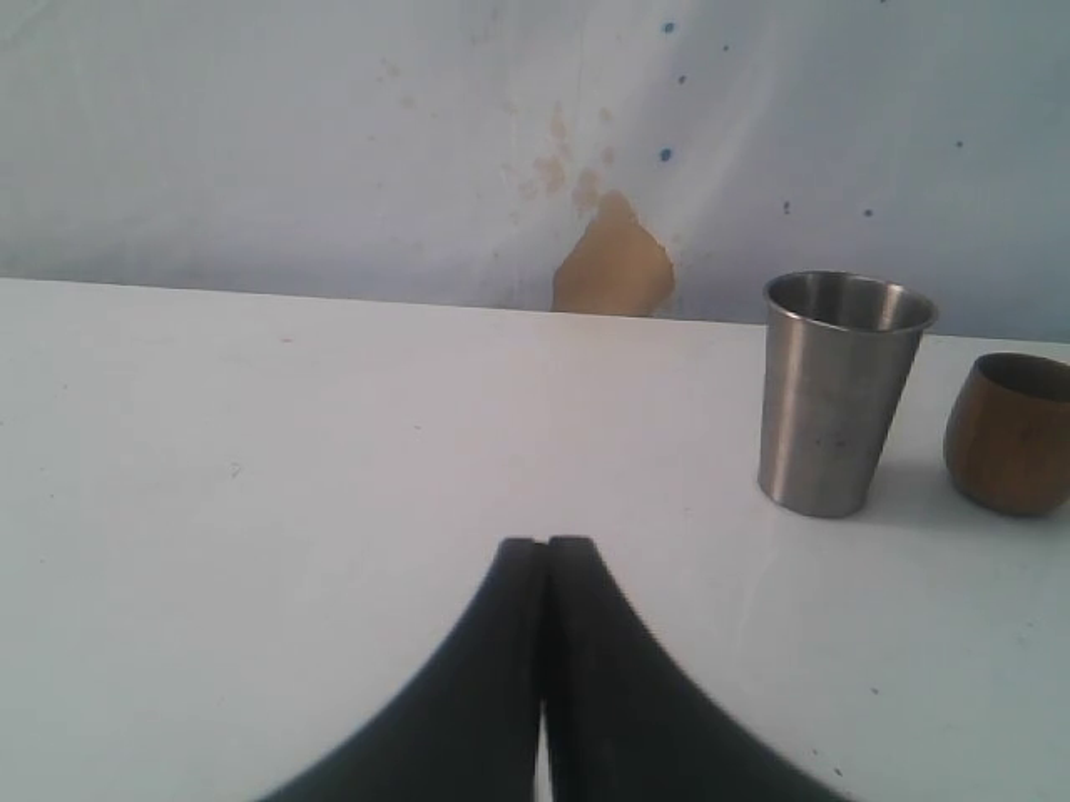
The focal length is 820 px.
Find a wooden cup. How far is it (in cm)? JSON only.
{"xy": [1013, 435], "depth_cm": 45.5}
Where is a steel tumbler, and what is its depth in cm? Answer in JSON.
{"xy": [838, 391], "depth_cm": 43.6}
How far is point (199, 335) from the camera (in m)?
0.695
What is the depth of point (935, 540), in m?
0.462
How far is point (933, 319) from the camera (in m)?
0.424
